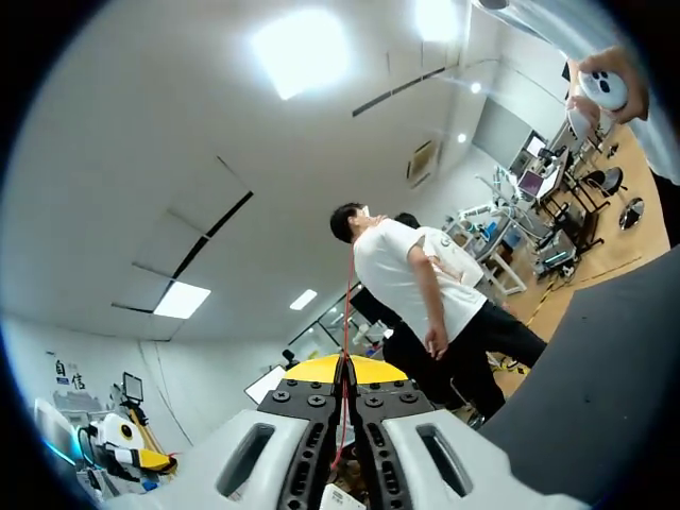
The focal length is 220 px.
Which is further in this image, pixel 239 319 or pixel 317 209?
pixel 239 319

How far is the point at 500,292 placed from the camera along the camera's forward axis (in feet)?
9.609

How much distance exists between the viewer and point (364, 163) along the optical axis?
269.6 centimetres

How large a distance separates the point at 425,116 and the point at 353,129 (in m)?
1.429

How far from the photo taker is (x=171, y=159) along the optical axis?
41.82 inches

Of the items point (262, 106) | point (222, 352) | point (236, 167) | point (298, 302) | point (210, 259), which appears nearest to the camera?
point (262, 106)

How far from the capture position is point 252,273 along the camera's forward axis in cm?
280.5

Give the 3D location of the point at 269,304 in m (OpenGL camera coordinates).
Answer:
(-1.374, -0.798, -3.802)

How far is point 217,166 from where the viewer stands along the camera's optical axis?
139.5cm

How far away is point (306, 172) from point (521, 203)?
245.0 cm

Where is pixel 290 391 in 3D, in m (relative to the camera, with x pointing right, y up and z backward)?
(-0.020, -0.047, -0.069)

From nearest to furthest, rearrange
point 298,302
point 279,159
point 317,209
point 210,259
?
1. point 279,159
2. point 210,259
3. point 317,209
4. point 298,302

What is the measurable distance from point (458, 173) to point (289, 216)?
14.030 ft

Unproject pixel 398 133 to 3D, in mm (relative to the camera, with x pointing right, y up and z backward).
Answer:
(718, 1714, -2630)

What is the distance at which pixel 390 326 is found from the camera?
1543mm

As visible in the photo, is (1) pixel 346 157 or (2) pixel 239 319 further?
(2) pixel 239 319

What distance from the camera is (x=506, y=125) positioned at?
327.6cm

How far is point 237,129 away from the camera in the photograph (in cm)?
128.6

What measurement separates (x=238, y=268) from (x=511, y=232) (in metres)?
5.355

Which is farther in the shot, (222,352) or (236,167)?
(222,352)

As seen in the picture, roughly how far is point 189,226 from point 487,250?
3.278 meters

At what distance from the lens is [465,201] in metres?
4.410

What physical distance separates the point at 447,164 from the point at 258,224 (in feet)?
14.231
